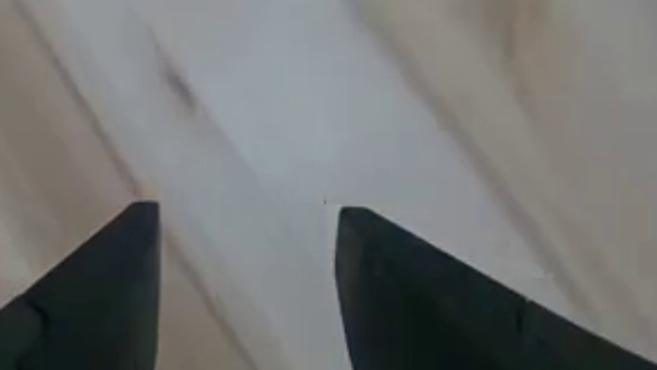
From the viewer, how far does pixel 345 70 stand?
21.3cm

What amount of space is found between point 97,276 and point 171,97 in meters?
0.131

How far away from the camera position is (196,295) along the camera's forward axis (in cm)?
19.6

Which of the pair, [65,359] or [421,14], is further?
[421,14]

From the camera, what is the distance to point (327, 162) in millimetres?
208

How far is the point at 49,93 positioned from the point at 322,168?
78 millimetres

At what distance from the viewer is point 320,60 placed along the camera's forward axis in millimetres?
212

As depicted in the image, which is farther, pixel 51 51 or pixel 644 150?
pixel 644 150

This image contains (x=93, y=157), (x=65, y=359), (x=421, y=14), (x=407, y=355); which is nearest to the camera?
(x=65, y=359)

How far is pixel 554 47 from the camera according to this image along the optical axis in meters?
0.224

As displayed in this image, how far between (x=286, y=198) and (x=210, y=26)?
0.174 feet

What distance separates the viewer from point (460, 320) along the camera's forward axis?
76 millimetres

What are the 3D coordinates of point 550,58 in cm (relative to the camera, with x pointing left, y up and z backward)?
(-6.0, 3.6, -22.3)

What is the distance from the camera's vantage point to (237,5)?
0.210 m

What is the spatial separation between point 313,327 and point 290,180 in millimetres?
38

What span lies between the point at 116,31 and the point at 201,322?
0.083m

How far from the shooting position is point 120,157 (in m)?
0.198

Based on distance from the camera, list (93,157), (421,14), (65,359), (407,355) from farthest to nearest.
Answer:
(421,14)
(93,157)
(407,355)
(65,359)

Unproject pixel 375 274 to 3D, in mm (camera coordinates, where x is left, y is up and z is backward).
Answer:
(-5, -10, -93)

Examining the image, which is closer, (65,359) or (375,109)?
(65,359)

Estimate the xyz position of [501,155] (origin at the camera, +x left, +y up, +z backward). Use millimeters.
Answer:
(-45, 9, -216)

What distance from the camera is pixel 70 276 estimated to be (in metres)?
0.078

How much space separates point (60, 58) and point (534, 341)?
0.164 metres
